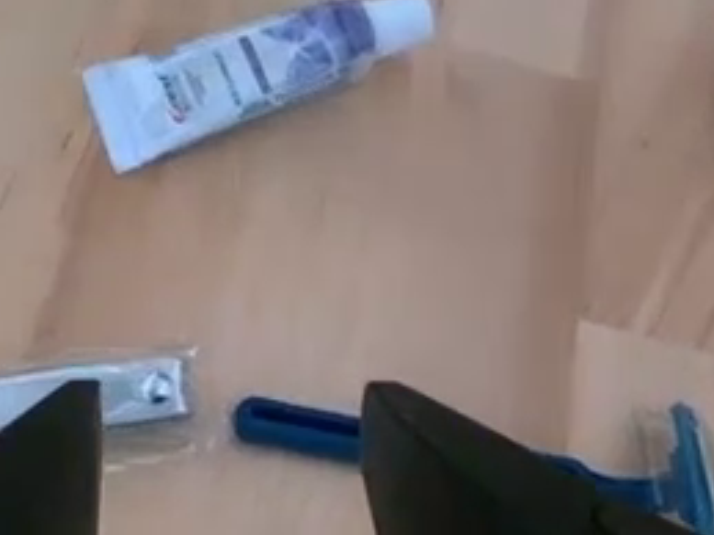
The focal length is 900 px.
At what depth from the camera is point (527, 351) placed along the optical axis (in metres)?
0.249

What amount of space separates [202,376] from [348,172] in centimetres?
7.4

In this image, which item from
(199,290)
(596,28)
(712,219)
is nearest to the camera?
(199,290)

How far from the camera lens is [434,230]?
25.9 centimetres

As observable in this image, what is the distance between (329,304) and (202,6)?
10.4 cm

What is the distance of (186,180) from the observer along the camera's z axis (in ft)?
0.813

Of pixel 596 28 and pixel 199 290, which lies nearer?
pixel 199 290

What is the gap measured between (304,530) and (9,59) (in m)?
0.159

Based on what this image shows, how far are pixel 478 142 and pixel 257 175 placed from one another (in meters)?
0.066

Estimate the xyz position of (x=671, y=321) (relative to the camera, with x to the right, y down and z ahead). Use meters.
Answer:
(0.081, 0.014, 0.262)

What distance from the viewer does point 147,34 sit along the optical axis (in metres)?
0.266

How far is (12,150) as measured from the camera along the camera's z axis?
240 mm

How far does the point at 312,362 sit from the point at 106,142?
0.085 meters

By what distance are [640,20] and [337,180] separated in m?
0.118

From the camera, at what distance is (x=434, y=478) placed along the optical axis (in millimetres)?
87

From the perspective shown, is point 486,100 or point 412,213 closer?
point 412,213

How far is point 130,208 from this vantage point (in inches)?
9.48

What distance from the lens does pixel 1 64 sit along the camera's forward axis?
250mm

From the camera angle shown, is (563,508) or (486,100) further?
(486,100)

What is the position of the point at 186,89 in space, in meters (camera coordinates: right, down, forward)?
(-0.048, -0.050, 0.249)

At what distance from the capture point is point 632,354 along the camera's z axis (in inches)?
10.07

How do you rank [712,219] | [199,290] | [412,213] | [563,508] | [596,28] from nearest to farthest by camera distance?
[563,508] < [199,290] < [412,213] < [712,219] < [596,28]

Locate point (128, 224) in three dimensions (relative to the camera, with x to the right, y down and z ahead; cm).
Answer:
(-6.3, -1.2, 23.8)
